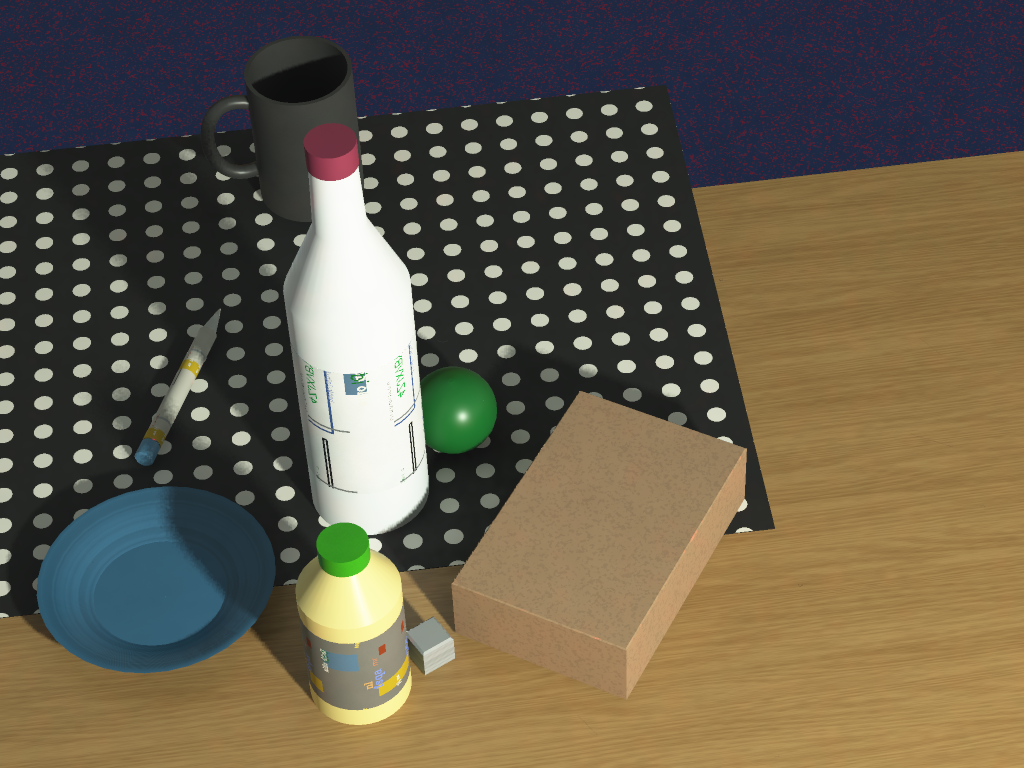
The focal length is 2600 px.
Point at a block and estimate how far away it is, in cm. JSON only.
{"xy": [430, 645], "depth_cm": 157.0}
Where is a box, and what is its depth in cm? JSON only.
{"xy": [600, 543], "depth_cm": 158.2}
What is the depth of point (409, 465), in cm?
163.0
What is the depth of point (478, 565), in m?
1.574
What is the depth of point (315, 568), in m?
1.496
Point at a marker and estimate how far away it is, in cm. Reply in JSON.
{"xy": [177, 392], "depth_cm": 173.3}
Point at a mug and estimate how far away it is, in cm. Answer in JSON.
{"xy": [284, 120], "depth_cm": 179.0}
